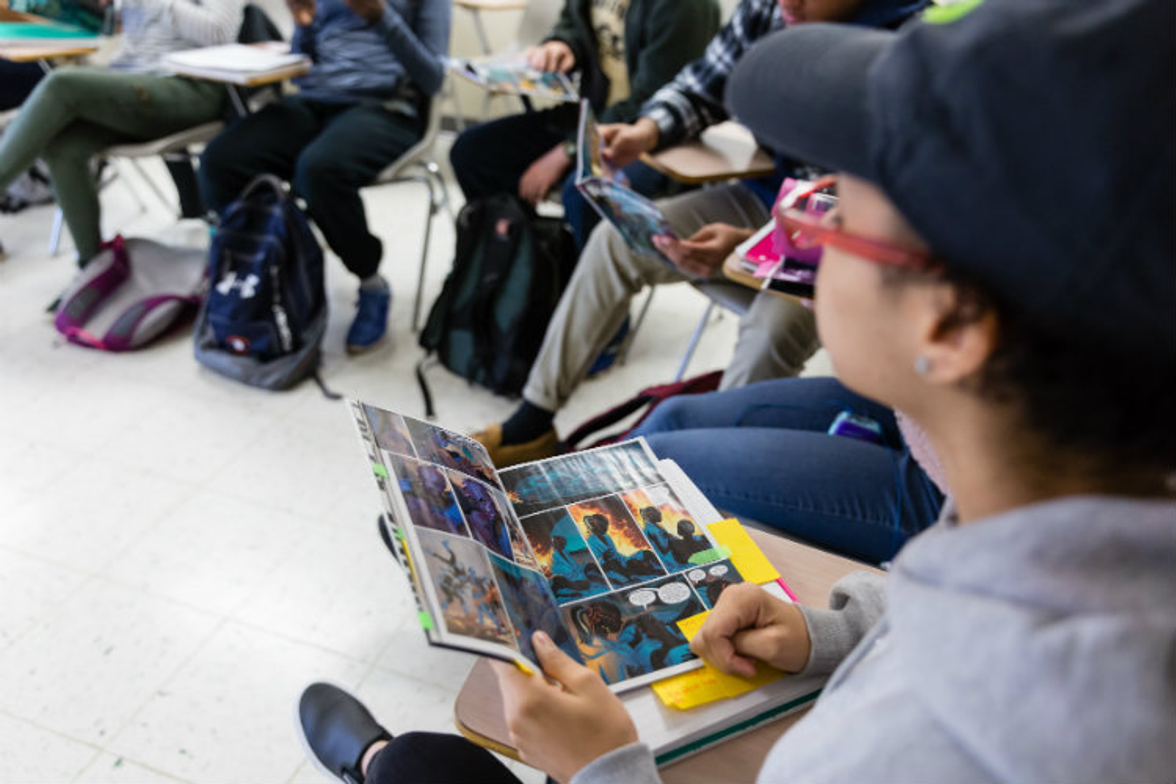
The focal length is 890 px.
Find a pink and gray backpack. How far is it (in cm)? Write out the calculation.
Pixel: (132, 295)
Opposite edges: (57, 328), (204, 262)
Size in the image = √((204 - 57)² + (328 - 262)²) = 161 px
True size ≈ 37.4 cm
Distance from the camera = focal length · true size / size in the image = 890 · 37.4 / 161 = 206.7 cm
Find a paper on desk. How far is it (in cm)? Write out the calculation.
Pixel: (234, 58)
Opposite edges: (166, 57), (304, 58)
Size in the image = √((304 - 166)² + (58 - 57)²) = 138 px
True size ≈ 29.9 cm
Distance from the camera = focal length · true size / size in the image = 890 · 29.9 / 138 = 192.8 cm
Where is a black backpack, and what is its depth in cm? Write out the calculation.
Pixel: (497, 295)
Opposite edges: (430, 416), (527, 209)
Size in the image = √((527 - 430)² + (416 - 209)²) = 229 px
True size ≈ 49.2 cm
Distance from the camera = focal length · true size / size in the image = 890 · 49.2 / 229 = 191.2 cm
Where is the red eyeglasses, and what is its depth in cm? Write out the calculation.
Pixel: (831, 234)
Opposite edges: (780, 203), (932, 265)
Size in the image = √((932 - 780)² + (265 - 203)²) = 164 px
True size ≈ 11.7 cm
Distance from the camera = focal length · true size / size in the image = 890 · 11.7 / 164 = 63.5 cm
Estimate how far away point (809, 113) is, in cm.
59.8
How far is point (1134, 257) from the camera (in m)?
0.526
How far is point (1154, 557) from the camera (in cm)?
56.0
